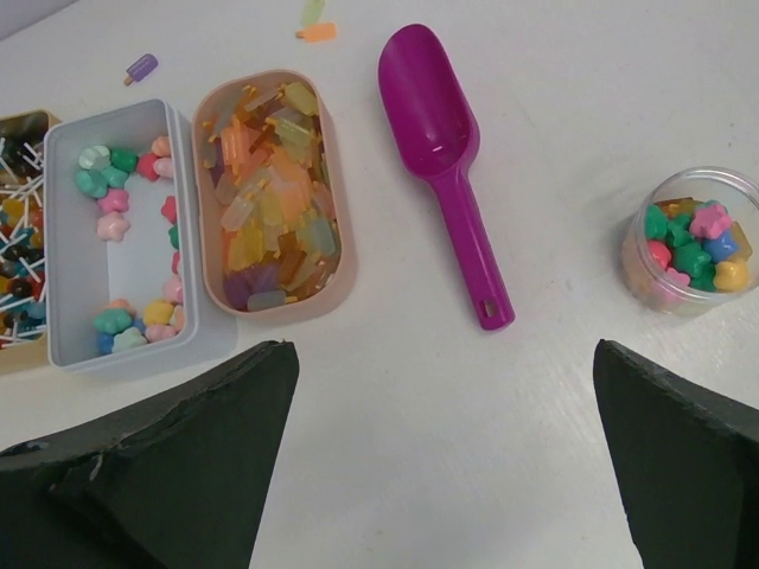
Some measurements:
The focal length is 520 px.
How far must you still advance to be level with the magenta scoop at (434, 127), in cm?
24.2 cm

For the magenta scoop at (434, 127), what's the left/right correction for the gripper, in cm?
Left: 0.9 cm

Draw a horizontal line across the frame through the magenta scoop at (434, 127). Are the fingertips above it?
No

